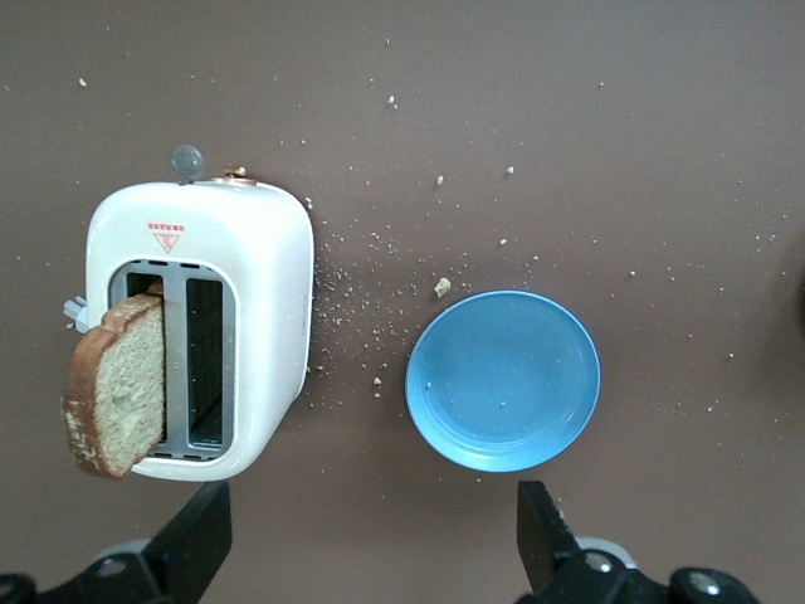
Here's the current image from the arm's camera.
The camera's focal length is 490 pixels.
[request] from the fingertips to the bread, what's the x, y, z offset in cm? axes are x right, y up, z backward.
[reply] (-16.8, 0.4, -13.0)
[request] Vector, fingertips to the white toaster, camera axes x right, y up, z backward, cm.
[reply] (-11.0, 10.3, -15.7)
